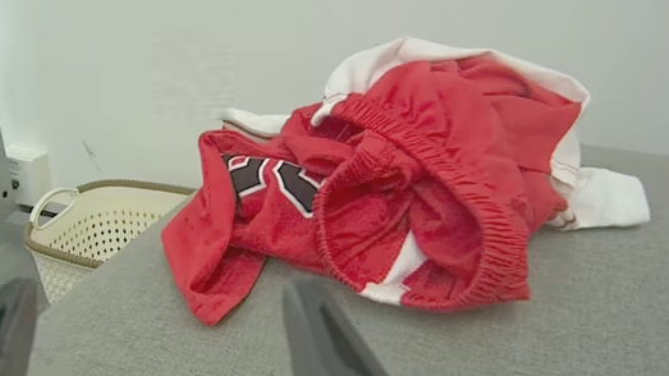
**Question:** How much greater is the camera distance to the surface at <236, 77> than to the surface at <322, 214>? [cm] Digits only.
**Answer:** 48.2

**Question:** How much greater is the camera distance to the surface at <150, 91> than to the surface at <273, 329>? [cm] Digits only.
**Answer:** 53.7

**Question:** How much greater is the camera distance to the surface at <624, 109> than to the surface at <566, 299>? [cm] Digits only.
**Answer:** 37.0

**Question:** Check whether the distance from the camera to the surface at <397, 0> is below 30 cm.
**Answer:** no

